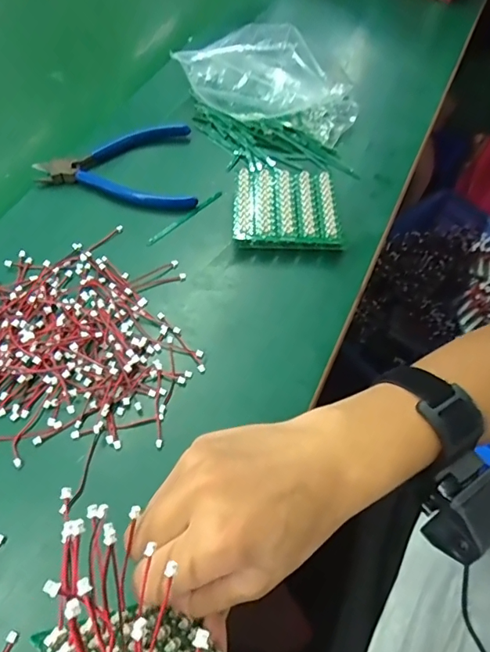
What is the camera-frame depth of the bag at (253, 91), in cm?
46.8
